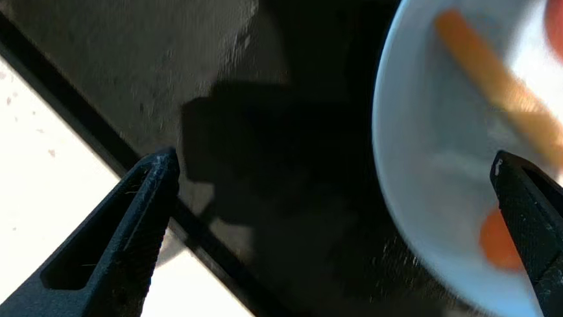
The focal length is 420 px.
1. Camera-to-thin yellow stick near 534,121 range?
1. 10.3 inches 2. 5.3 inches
2
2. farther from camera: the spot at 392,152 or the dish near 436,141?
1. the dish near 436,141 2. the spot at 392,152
1
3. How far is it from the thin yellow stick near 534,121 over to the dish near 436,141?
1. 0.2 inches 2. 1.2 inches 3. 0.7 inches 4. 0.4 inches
2
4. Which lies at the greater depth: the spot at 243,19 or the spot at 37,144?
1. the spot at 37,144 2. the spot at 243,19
1
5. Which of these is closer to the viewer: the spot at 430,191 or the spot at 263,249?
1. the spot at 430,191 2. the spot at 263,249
1
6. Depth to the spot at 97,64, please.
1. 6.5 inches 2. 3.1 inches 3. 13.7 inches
1
